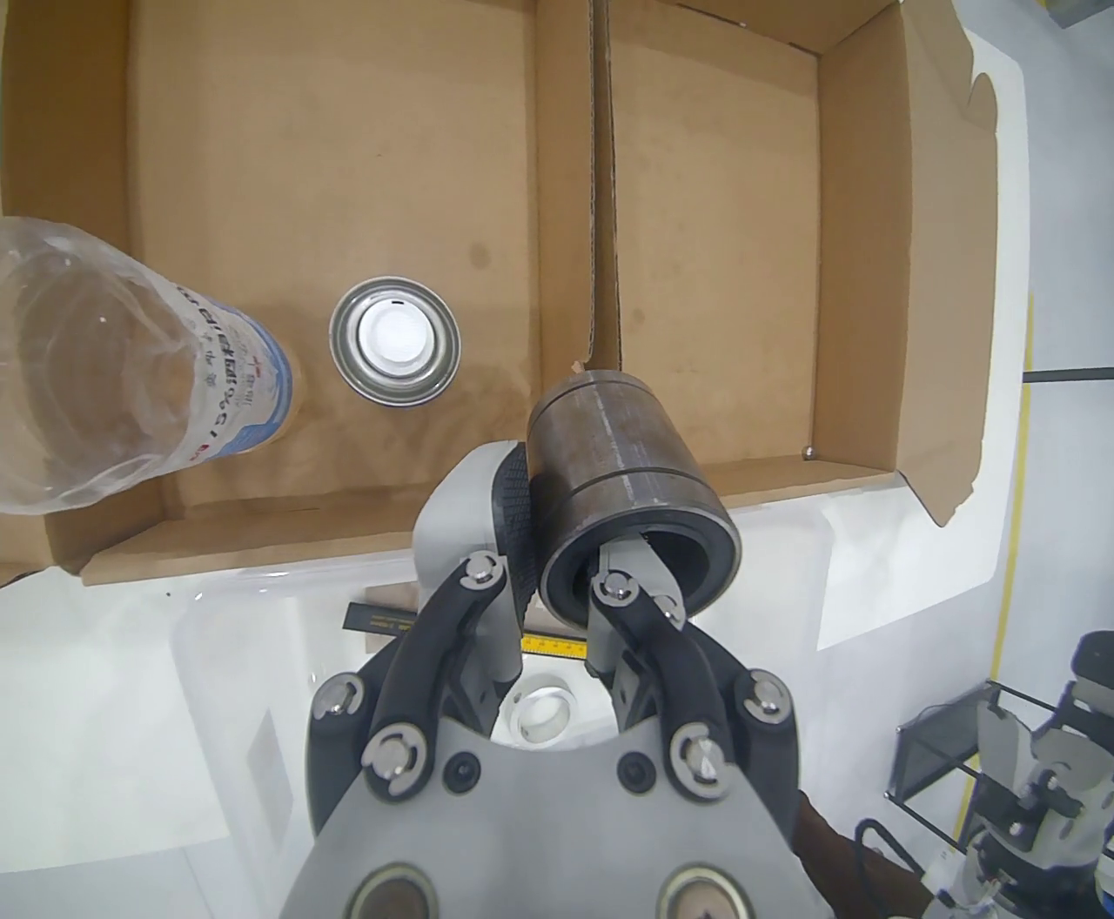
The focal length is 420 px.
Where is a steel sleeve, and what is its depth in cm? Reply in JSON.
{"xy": [622, 488], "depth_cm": 10.4}
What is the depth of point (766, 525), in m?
0.34
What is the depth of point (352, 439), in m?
0.23
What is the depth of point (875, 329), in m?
0.28
